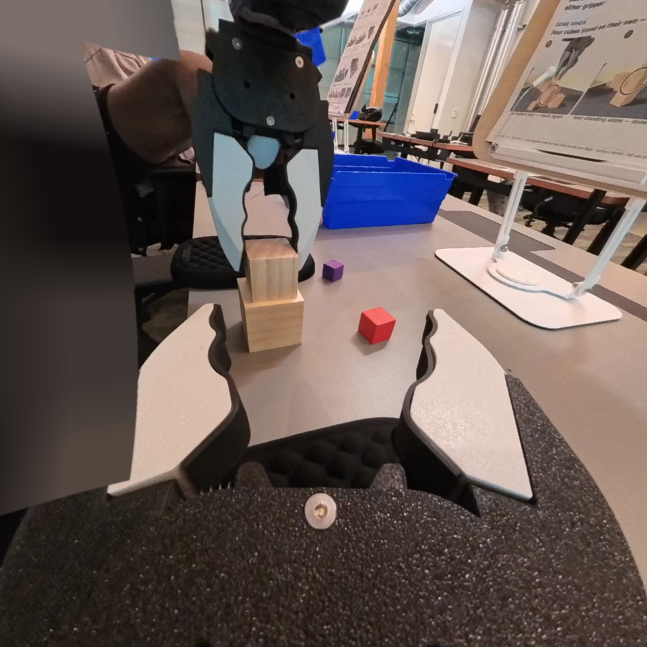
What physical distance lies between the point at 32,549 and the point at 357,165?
76.8 cm

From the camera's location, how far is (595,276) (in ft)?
1.15

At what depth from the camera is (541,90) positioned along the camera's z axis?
343mm

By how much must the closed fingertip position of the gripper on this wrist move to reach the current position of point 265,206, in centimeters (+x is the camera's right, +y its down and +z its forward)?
(-13.0, -25.0, 46.0)

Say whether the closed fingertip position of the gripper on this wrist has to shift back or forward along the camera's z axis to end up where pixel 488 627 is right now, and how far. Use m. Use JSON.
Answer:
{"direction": "back", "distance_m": 0.106}

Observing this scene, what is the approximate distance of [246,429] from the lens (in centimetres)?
7.8

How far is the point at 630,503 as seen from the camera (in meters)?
0.18

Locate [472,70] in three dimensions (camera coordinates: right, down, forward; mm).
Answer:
(2587, -4378, 4699)

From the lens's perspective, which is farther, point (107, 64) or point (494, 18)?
point (494, 18)

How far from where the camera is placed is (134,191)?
1007 millimetres

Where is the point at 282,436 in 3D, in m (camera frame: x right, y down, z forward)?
(-0.028, 0.079, 0.190)

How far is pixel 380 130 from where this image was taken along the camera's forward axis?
4.44 metres

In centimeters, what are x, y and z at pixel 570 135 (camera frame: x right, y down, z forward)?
(28.3, -21.6, 31.2)

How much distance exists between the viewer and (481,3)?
419.4 centimetres

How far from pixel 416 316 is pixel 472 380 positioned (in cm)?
24.9

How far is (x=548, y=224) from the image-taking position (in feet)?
7.15

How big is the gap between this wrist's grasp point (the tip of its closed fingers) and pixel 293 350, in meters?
0.12

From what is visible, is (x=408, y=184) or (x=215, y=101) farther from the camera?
(x=408, y=184)

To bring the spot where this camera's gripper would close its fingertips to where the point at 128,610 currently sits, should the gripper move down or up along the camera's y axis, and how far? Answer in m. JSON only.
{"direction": "down", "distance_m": 0.050}

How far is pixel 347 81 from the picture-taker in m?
1.18

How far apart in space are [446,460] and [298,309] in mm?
190

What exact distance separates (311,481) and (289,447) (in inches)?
0.92

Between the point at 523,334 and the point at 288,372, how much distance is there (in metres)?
0.27

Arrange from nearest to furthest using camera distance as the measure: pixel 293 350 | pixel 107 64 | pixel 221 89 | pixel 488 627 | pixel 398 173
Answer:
pixel 488 627
pixel 221 89
pixel 293 350
pixel 398 173
pixel 107 64

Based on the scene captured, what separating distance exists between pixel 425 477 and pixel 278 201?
2.204ft

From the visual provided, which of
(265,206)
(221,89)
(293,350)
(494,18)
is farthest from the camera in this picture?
(494,18)

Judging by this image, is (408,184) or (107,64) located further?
(107,64)
